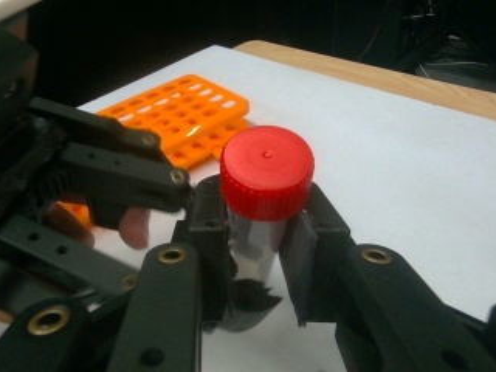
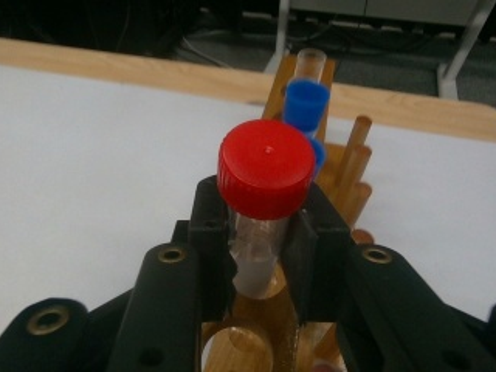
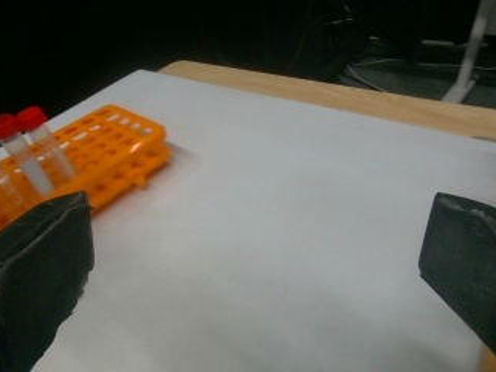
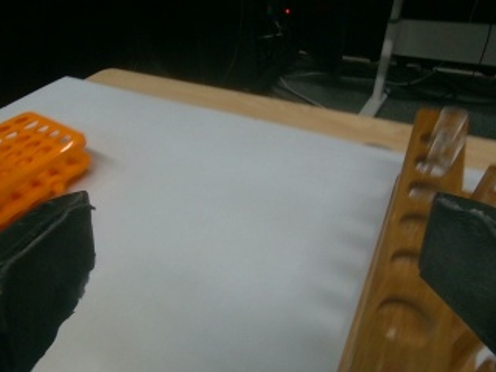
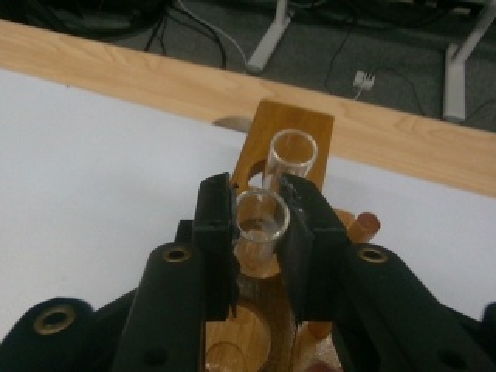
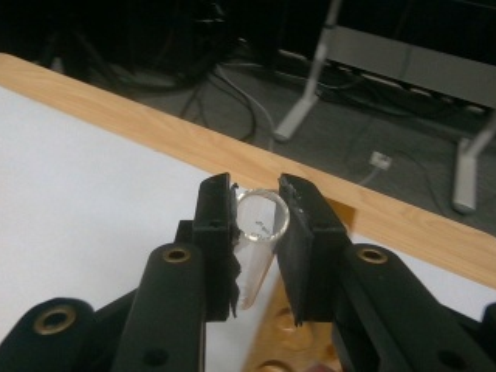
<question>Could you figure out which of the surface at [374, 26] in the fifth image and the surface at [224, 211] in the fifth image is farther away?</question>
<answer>The surface at [374, 26] in the fifth image</answer>
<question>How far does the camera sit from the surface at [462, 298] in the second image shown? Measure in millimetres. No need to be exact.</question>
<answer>210 mm</answer>
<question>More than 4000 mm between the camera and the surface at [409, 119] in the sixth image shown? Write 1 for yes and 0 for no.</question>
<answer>0</answer>
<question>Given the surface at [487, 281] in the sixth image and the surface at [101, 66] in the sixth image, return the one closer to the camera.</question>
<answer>The surface at [487, 281] in the sixth image</answer>
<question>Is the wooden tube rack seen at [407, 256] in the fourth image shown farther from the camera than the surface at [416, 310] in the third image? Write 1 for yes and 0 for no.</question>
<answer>0</answer>
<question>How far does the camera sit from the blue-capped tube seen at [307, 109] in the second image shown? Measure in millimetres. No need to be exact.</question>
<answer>125 mm</answer>
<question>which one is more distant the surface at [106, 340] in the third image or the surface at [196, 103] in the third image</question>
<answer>The surface at [196, 103] in the third image</answer>
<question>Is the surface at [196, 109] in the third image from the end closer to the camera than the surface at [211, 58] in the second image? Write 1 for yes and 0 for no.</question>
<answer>1</answer>
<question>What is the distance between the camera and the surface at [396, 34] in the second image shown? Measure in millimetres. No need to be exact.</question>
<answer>1896 mm</answer>
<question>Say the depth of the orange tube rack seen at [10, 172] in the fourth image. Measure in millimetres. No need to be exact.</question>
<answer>306 mm</answer>
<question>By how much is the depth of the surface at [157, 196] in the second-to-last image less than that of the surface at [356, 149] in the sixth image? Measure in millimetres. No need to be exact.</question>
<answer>1321 mm</answer>
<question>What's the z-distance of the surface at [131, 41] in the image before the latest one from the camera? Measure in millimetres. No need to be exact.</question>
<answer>1439 mm</answer>
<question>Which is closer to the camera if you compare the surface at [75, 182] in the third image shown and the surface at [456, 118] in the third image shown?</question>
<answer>The surface at [75, 182] in the third image shown</answer>
